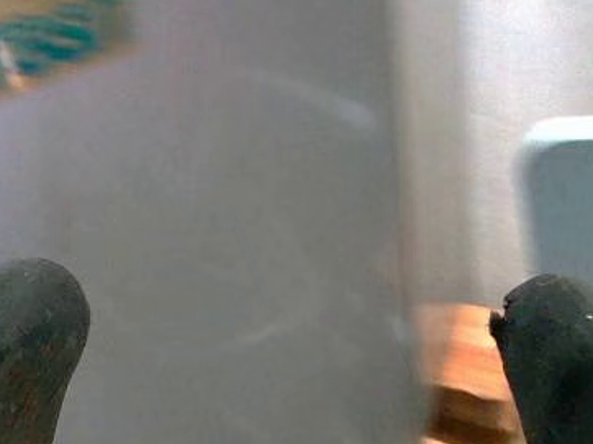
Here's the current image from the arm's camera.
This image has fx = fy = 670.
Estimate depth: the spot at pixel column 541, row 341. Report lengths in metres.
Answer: 0.090
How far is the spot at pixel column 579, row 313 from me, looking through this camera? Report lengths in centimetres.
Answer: 8.5
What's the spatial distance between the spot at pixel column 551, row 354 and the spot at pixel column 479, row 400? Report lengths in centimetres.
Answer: 82.4
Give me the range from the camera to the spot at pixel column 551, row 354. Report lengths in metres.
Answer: 0.087
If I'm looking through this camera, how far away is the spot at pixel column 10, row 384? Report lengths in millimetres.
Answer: 68
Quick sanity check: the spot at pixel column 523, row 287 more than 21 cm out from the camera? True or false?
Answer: false
